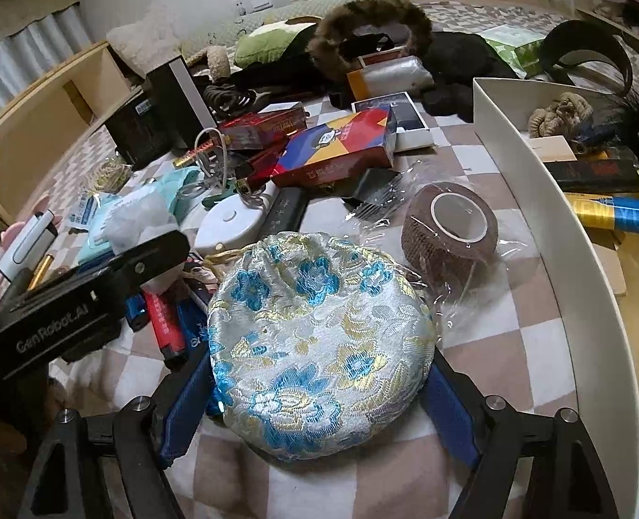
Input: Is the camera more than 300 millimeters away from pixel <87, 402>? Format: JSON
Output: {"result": false}
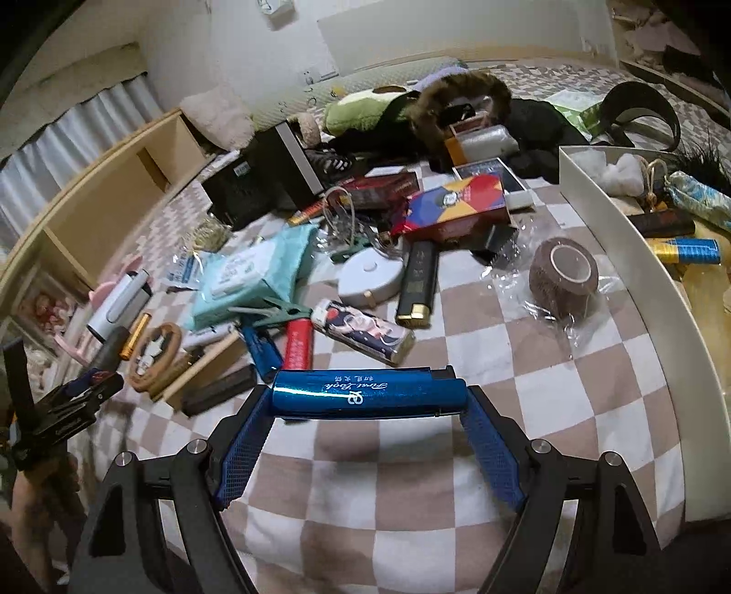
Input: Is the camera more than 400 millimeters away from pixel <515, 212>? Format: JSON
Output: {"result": false}
